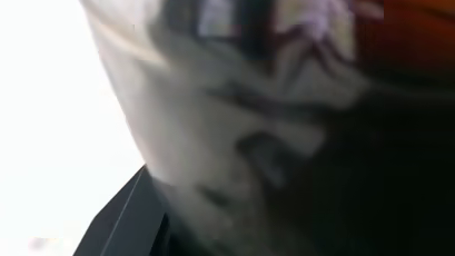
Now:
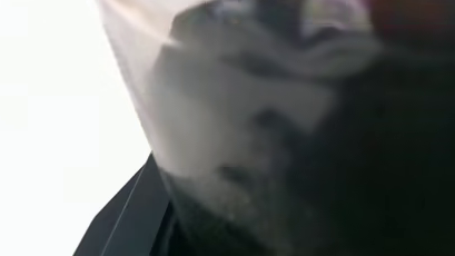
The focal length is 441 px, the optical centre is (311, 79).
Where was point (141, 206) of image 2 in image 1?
on the gripper
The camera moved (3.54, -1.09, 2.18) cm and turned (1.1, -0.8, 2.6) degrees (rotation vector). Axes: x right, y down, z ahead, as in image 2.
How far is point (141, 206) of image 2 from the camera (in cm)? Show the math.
Same point in image 1: it moves with the camera, so can't triangulate
Depth: about 6.9 cm
